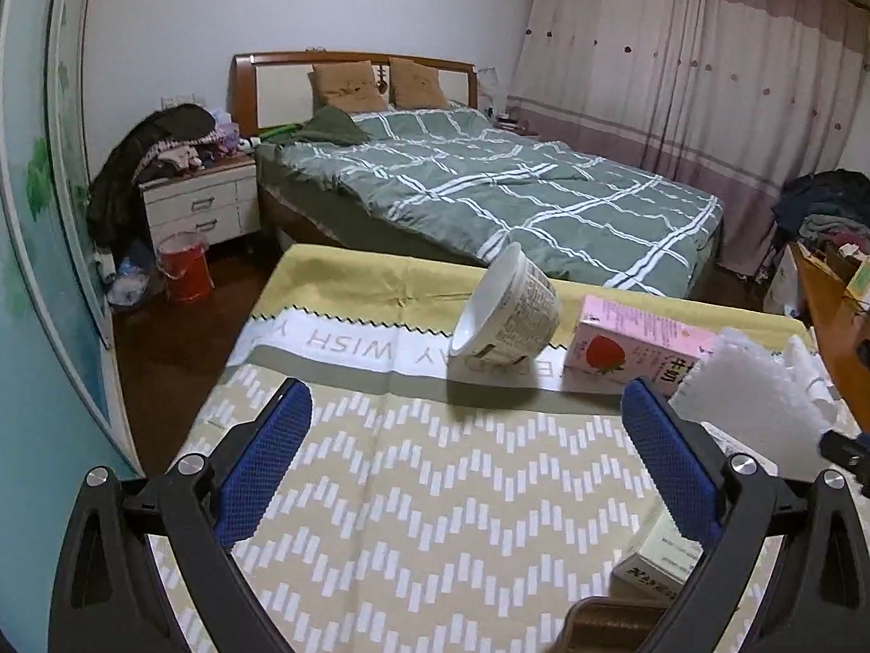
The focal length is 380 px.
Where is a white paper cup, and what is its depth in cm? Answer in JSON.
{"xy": [508, 319], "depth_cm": 24.0}
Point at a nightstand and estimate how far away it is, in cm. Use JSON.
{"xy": [214, 200], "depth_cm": 148.2}
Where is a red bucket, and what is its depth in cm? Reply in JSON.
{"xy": [183, 265], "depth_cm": 128.7}
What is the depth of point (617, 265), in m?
0.83
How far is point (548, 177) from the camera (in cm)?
151.5
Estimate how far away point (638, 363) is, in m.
0.26
